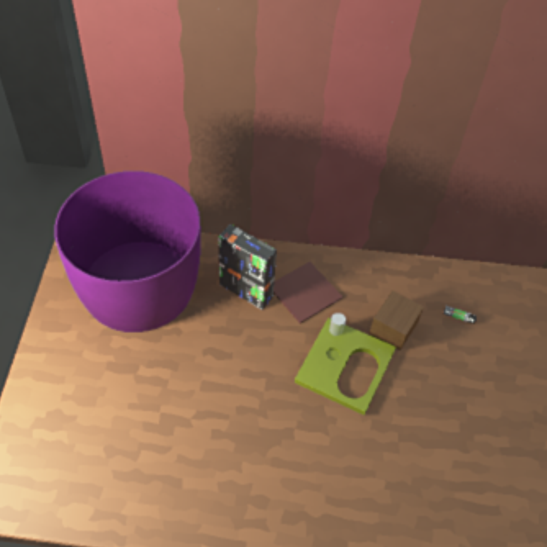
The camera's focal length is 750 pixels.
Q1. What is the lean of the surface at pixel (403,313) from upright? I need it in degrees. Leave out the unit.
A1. 90

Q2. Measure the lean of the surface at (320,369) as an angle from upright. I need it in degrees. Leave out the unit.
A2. 90

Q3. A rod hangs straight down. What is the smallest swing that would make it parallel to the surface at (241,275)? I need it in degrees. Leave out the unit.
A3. 0

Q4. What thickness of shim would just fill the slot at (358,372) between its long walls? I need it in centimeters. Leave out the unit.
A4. 4.8

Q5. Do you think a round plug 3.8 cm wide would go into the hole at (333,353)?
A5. No.

